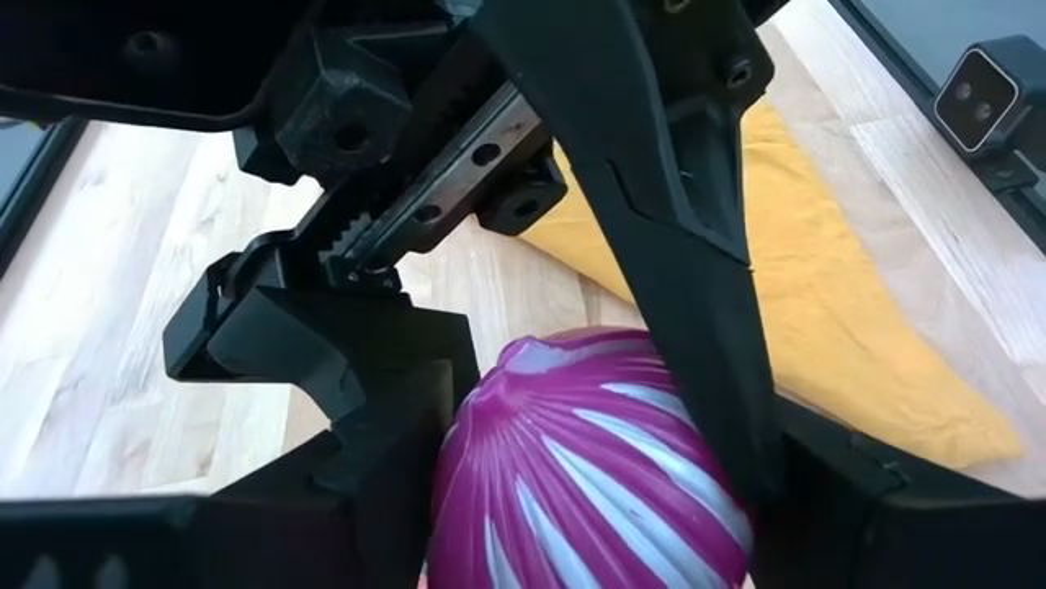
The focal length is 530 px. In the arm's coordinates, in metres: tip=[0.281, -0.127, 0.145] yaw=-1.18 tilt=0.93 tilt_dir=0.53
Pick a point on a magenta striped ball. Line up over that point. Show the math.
Magenta striped ball: at (585, 501)
Spot straight below the gripper: (575, 391)
Offset right in the image ≈ 0.003 m
Offset up in the image ≈ -0.027 m
Image right, in the arm's axes = (cos(yaw), sin(yaw)) = (cos(-1.18), sin(-1.18)) = (0.381, -0.925)
Image up, in the arm's axes = (-sin(yaw), cos(yaw)) = (0.925, 0.381)
Move = offset right × image right + offset up × image up = 0.003 × (0.381, -0.925) + (-0.027) × (0.925, 0.381) = (-0.024, -0.013) m
Target = tip + move = (0.281, -0.127) + (-0.024, -0.013) = (0.257, -0.140) m
Distance to move = √((-0.024)² + (-0.013)²) = 0.027 m
Lined up before moving (within 0.02 m)? 0.027 ≥ 0.02, so no
